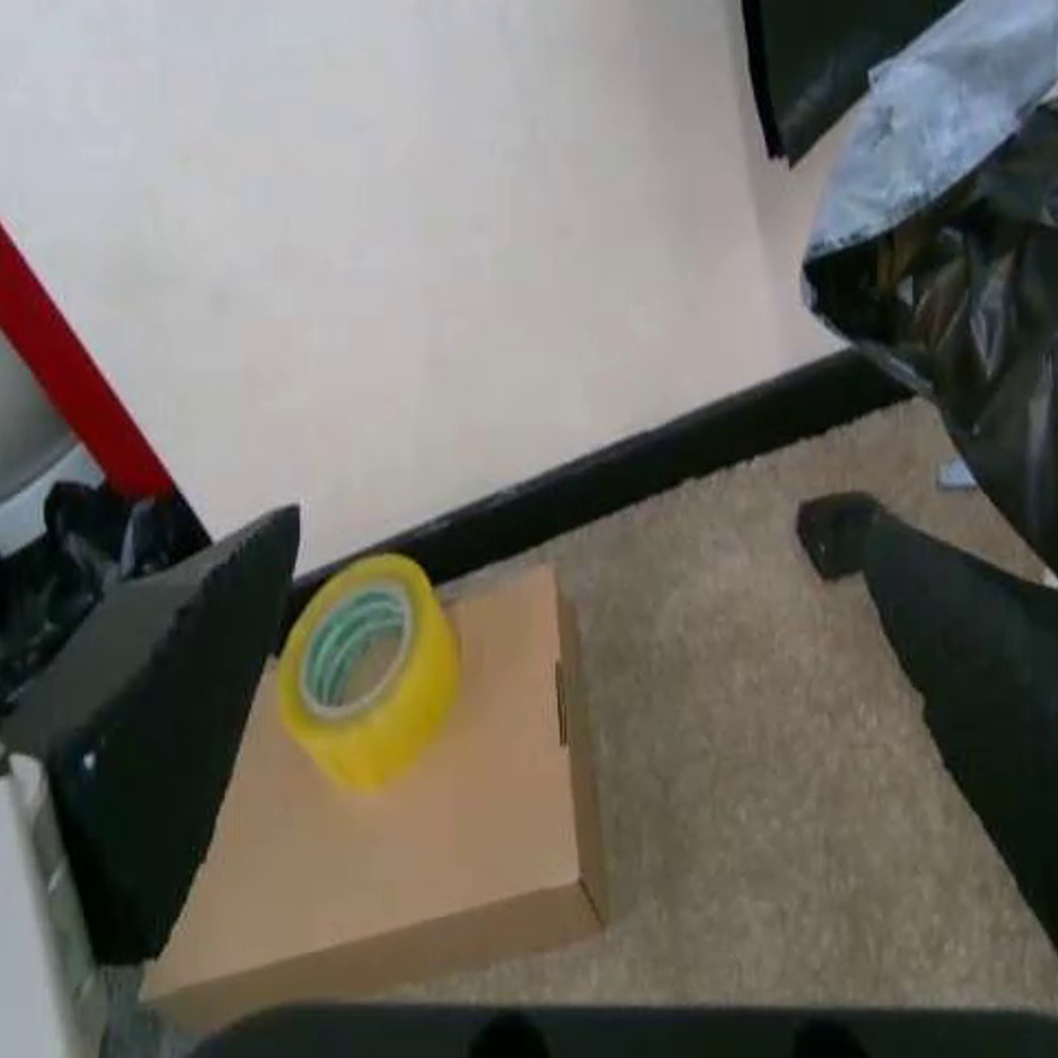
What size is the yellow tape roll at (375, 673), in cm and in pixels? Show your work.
Real size ≈ 12.2 cm
Opposite edges: (308, 607), (435, 733)
Size in pixels = sqrt((435 - 308)^2 + (733 - 607)^2) = 179 px
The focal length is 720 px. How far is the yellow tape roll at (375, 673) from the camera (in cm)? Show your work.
Depth = focal length * real size / size in pixels = 720 * 12.2 / 179 = 49.1 cm
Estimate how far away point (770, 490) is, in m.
0.562
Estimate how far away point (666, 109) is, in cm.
44.3
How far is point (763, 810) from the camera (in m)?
0.440
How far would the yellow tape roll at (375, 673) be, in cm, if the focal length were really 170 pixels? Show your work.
Depth = focal length * real size / size in pixels = 170 * 12.2 / 179 = 11.6 cm
